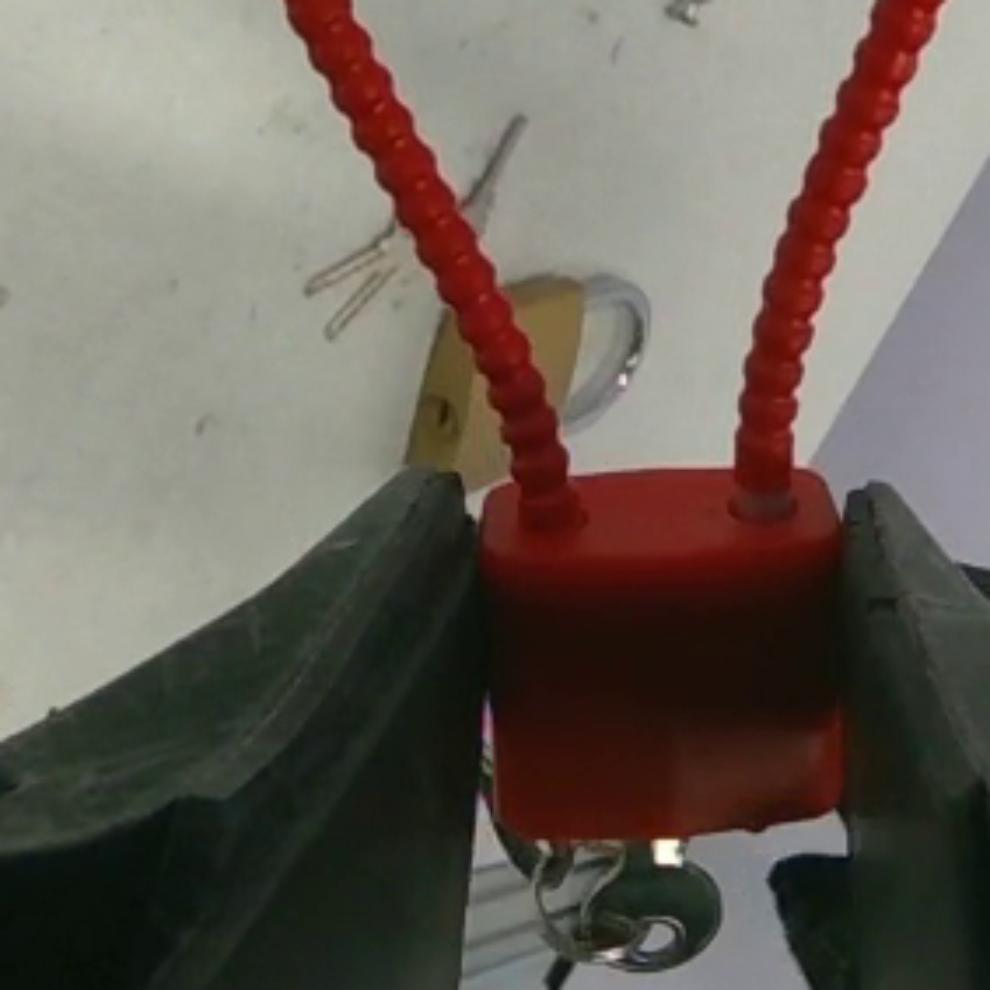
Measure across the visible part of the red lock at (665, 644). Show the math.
True size ~ 3.4 cm
Edges: (656, 470), (676, 833)
Size in pixels = sqrt((676 - 656)**2 + (833 - 470)**2) = 364 px
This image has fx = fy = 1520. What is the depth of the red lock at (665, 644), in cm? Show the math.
Distance from the camera = focal length * true size / size in pixels = 1520 * 3.4 / 364 = 14.2 cm
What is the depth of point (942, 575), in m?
0.113
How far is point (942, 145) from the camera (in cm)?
67.9
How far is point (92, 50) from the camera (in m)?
0.295
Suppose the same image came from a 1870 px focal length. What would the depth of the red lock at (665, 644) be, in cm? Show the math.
Distance from the camera = focal length * true size / size in pixels = 1870 * 3.4 / 364 = 17.5 cm
